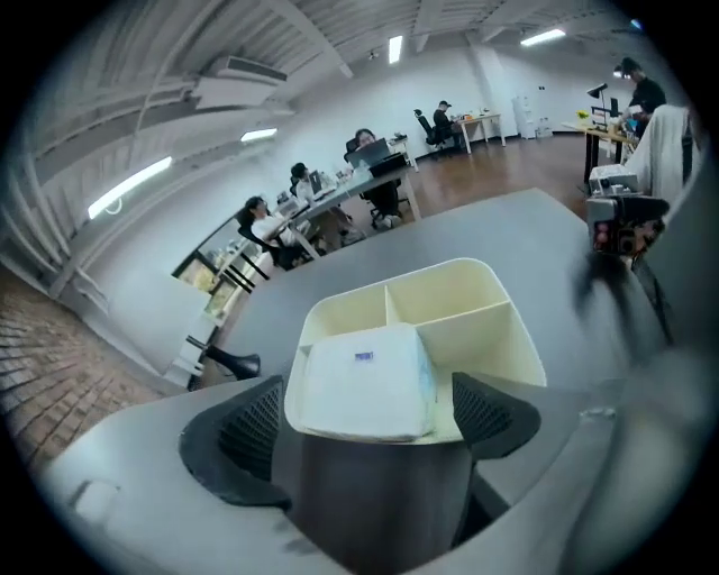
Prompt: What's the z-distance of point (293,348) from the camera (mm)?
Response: about 494 millimetres

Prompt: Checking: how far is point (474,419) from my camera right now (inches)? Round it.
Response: about 2 inches

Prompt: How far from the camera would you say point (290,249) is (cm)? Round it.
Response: about 197 centimetres

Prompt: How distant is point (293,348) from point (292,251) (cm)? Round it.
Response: about 175 centimetres

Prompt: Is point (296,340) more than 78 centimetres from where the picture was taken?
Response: no

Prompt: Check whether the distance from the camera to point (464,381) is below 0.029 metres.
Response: no

